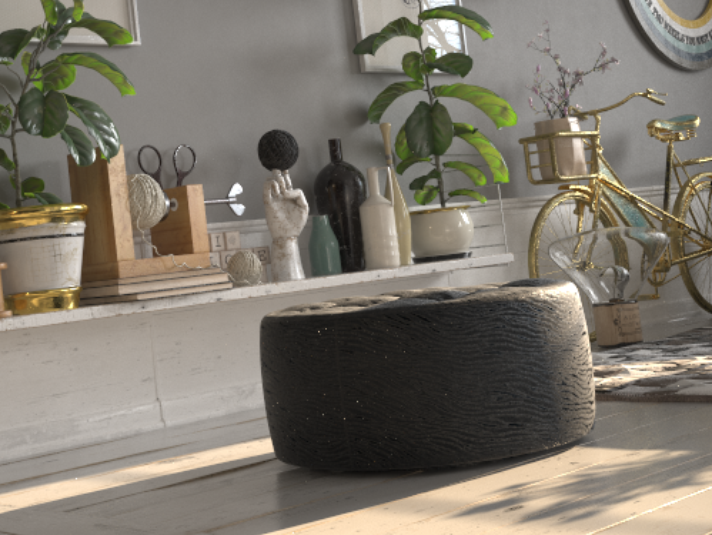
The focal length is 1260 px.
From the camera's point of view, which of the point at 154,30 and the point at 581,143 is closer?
the point at 154,30

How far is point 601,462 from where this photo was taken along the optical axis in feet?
8.23

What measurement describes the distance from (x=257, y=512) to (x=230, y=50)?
6.96 ft

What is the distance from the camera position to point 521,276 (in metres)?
5.08

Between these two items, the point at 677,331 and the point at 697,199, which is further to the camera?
the point at 697,199

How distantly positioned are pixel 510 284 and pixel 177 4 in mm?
1695

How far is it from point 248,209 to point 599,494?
2112 mm

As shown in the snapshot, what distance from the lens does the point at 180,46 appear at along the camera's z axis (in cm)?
396

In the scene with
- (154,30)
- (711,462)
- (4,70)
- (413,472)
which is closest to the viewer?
(711,462)

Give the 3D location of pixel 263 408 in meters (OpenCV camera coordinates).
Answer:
(-0.29, 0.44, 4.00)

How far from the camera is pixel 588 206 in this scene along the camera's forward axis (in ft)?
16.7

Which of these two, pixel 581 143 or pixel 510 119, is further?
pixel 581 143

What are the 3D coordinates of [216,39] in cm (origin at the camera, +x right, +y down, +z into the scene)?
(-46, -75, 406)

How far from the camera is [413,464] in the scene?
8.38ft

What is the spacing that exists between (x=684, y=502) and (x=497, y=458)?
528 millimetres

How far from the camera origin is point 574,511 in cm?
211

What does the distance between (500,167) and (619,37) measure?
62.5 inches

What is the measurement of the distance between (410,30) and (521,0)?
3.18 feet

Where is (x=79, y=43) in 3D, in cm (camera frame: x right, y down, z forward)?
(-82, -66, 366)

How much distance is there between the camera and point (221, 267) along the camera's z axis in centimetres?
389

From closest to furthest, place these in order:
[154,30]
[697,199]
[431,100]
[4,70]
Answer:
[4,70], [154,30], [431,100], [697,199]

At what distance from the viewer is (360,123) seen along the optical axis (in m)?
4.51

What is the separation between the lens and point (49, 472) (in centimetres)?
309
